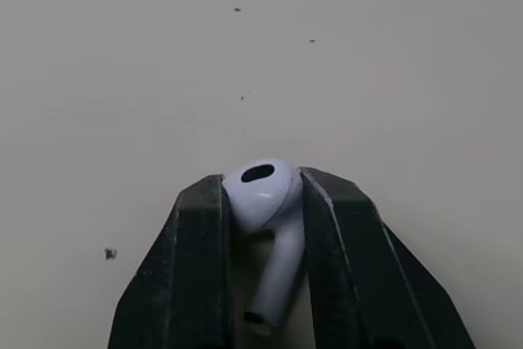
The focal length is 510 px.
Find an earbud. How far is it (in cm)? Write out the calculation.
Pixel: (264, 191)
Edges: (259, 161), (284, 316)
Size in the image = √((284 − 259)² + (316 − 161)²) = 157 px
Actual size ≈ 2.8 cm
Depth = focal length × actual size / size in the image = 510 × 2.8 / 157 = 9.1 cm
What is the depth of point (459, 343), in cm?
6.0
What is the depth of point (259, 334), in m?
0.089
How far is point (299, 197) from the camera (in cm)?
9.2
